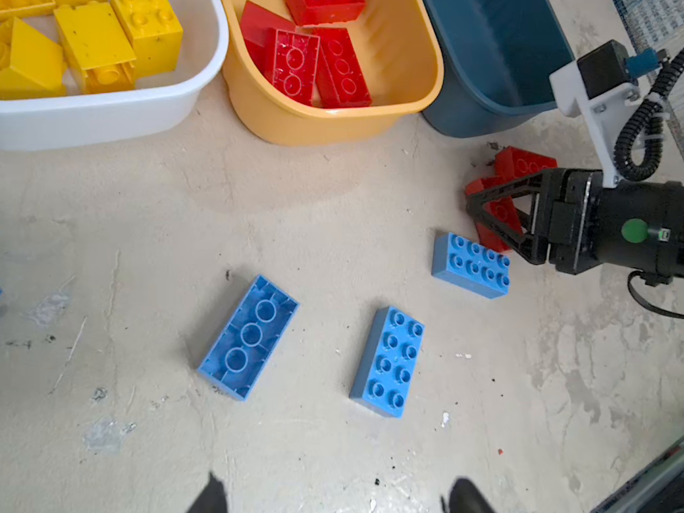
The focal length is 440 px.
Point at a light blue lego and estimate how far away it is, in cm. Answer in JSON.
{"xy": [386, 369], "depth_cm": 29.2}
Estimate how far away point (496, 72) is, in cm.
45.6
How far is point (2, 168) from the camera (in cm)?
24.8
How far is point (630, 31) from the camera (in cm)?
68.7
